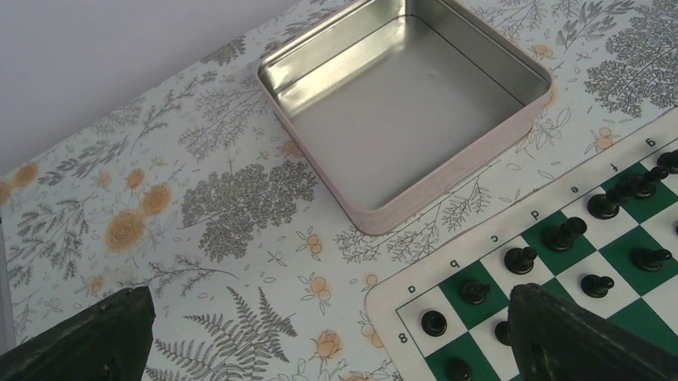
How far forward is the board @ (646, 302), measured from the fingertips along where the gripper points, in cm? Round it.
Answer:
Looks like 12 cm.
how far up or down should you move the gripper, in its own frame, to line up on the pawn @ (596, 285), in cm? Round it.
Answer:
Go 11 cm down.
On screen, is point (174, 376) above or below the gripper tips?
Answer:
Point (174, 376) appears below the gripper tips in the image.
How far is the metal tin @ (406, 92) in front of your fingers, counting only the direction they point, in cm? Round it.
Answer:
It's 29 cm.
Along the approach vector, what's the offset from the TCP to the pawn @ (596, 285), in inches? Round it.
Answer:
Still 5 in.
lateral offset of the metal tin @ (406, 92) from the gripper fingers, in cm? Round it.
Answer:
I'd say 8 cm to the right.
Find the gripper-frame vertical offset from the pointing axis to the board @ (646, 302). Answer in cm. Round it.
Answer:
It's 12 cm down.
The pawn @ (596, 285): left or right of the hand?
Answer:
Pretty sure it's right.
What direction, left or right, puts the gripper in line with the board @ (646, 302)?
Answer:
Right, as far as I can tell.
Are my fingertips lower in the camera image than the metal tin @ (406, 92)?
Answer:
Yes.
